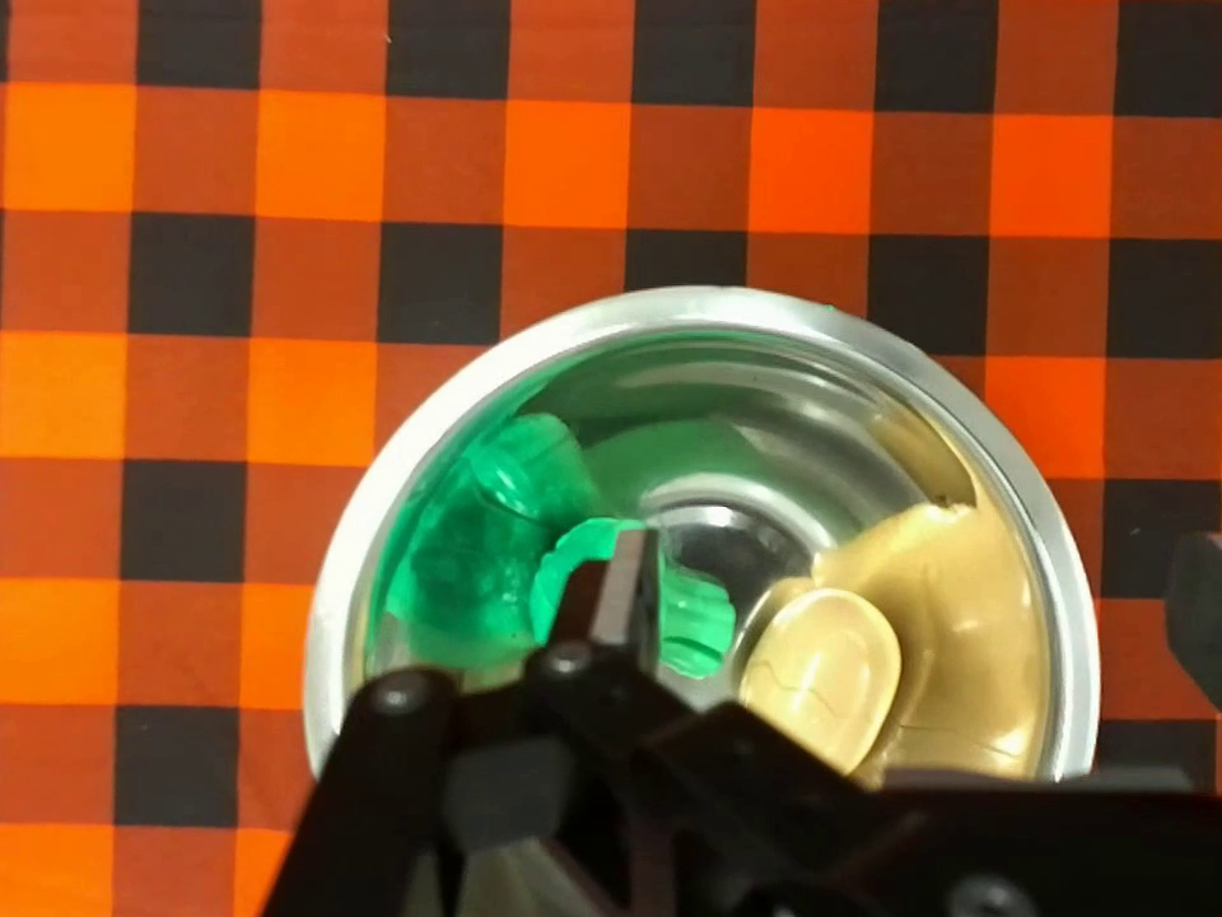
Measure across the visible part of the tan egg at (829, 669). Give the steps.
Physical size ≈ 4.2 cm
Edges: (767, 626), (887, 711)
Size in pixels = √((887 − 767)² + (711 − 626)²) = 147 px
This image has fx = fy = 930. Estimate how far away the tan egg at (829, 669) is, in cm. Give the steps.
Depth = focal length × physical size ÷ size in pixels = 930 × 4.2 ÷ 147 = 26.6 cm
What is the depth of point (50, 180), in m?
0.309
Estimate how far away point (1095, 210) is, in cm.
31.6
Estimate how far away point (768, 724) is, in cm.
9.7
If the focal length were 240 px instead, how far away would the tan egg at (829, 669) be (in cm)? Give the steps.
Depth = focal length × physical size ÷ size in pixels = 240 × 4.2 ÷ 147 = 6.9 cm
